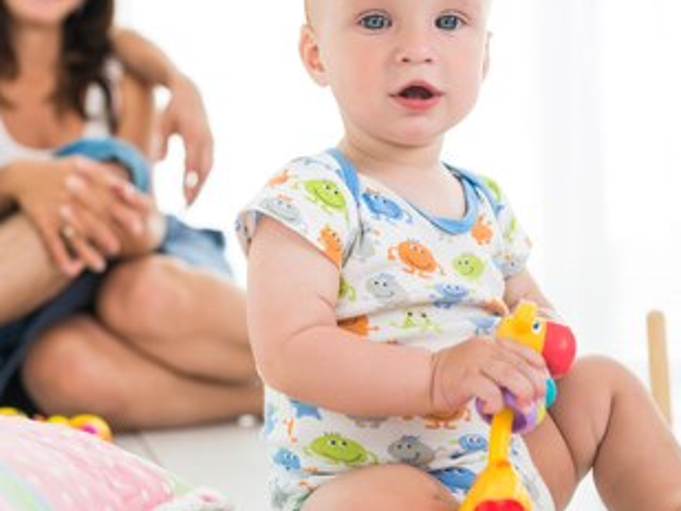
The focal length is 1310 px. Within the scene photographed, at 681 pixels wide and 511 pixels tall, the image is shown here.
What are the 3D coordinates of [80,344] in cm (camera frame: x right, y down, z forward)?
(-42, 15, 211)

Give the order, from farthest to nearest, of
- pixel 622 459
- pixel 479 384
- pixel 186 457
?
pixel 186 457 → pixel 622 459 → pixel 479 384

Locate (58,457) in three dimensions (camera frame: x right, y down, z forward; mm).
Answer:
(-185, 133, 854)

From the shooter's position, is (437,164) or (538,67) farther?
(538,67)

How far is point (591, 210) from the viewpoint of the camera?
3419 millimetres

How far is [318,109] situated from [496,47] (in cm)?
59

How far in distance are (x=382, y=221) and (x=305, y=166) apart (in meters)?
0.07

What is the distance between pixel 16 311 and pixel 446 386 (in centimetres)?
125

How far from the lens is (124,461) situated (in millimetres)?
933

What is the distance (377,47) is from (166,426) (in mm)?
1300

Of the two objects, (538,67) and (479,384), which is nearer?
(479,384)

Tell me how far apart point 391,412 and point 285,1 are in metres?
2.48

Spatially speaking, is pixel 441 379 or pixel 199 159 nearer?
pixel 441 379

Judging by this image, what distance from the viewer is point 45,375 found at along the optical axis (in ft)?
6.93

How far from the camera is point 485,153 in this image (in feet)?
11.3

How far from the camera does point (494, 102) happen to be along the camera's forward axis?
3.46 m

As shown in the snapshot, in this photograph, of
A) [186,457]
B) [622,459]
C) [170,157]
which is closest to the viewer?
[622,459]

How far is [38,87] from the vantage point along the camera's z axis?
7.87ft

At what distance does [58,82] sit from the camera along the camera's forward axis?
2407 millimetres

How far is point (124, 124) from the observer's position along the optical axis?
8.03 ft

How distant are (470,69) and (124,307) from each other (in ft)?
3.97

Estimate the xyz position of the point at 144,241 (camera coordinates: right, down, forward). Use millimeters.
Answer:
(-319, -23, 2120)

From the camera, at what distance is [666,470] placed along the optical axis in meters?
1.06
